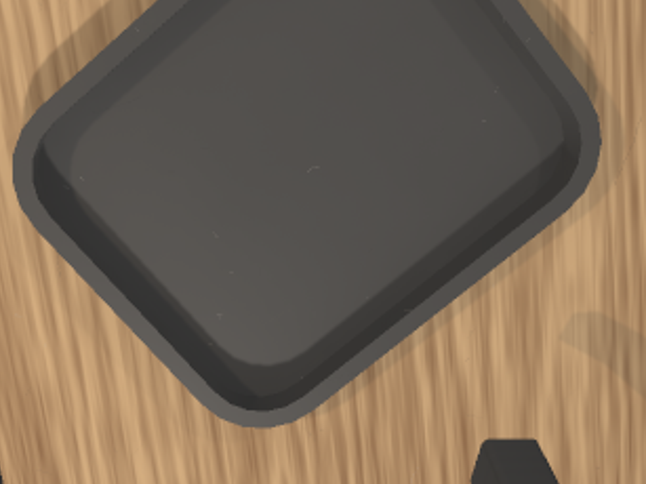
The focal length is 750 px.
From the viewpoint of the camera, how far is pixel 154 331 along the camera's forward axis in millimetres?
304

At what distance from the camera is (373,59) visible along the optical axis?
0.307 metres

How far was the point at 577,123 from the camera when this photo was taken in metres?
0.317

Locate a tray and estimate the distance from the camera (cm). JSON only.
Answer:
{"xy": [310, 142], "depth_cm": 31.1}

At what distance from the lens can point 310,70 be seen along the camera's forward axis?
0.303m

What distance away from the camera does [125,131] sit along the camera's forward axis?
29.4cm

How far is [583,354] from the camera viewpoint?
36.4 centimetres
